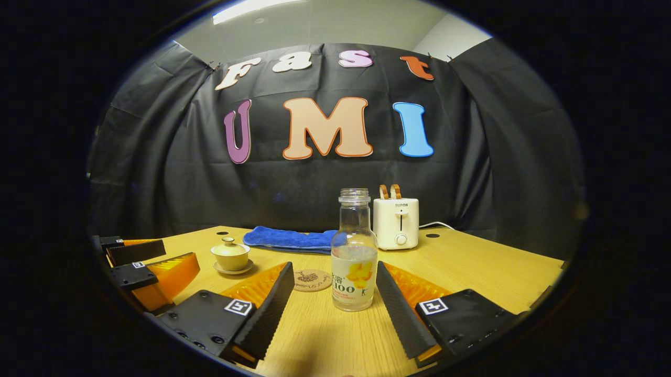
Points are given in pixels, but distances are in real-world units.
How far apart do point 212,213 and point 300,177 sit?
53.5cm

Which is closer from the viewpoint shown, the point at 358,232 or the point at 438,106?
the point at 358,232

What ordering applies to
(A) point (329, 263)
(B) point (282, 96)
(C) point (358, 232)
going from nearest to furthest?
(C) point (358, 232) < (A) point (329, 263) < (B) point (282, 96)

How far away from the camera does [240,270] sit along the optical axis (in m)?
0.267

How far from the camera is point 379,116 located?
1.839 ft

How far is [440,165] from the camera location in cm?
59.3

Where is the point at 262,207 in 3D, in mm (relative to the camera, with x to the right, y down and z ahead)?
(-328, 30, 654)

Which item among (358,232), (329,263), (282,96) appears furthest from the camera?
(282,96)

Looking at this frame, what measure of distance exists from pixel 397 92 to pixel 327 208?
0.709m

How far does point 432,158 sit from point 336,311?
72.1 cm

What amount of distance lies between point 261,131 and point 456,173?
0.945 meters

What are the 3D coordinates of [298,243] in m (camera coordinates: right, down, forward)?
(-0.112, 0.145, 0.452)

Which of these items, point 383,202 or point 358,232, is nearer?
point 358,232

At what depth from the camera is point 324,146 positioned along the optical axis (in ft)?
1.942

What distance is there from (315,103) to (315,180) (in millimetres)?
384

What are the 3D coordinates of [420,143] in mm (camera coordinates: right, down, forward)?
(371, -287, 579)

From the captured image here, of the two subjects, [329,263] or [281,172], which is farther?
[281,172]

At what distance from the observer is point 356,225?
188mm

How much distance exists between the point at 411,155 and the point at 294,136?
493 mm

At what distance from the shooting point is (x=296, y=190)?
0.634m

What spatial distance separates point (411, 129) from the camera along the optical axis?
56.7 cm

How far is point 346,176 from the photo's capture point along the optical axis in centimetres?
61.9

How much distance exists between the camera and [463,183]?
585mm
